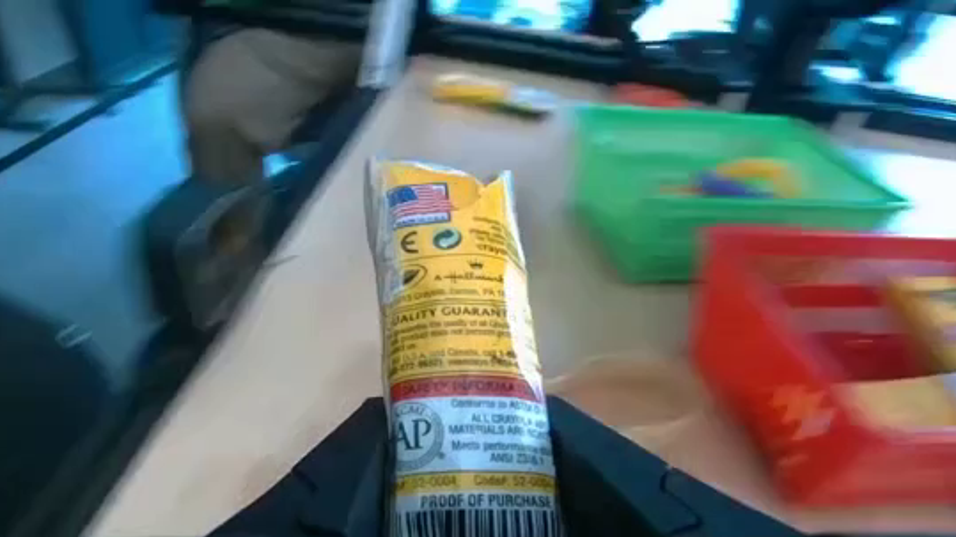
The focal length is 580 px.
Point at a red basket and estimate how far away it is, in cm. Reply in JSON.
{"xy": [791, 362], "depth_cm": 19.0}
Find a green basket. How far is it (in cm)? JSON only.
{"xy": [646, 147], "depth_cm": 35.8}
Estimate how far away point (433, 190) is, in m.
0.12
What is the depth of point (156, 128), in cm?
232.2
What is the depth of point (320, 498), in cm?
6.6
